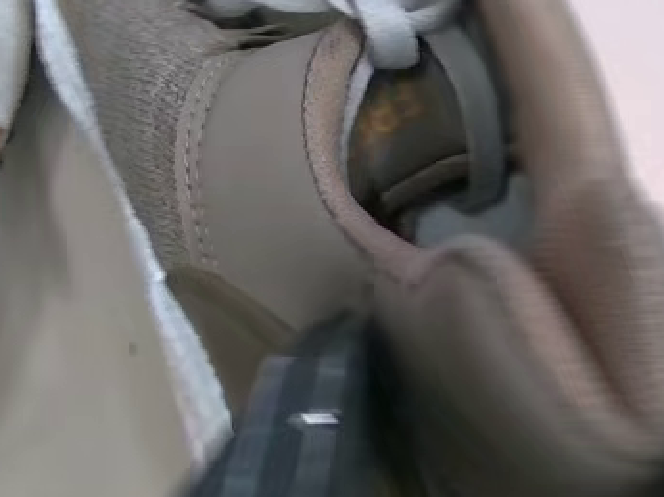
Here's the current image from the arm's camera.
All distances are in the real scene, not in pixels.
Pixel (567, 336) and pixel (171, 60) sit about 3 inches from each other.
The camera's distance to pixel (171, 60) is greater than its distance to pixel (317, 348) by 2 inches.
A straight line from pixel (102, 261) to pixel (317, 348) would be 4 inches long.
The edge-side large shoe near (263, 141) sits 4 inches from the camera.
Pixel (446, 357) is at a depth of 3 inches.
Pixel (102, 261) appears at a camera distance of 7 inches.
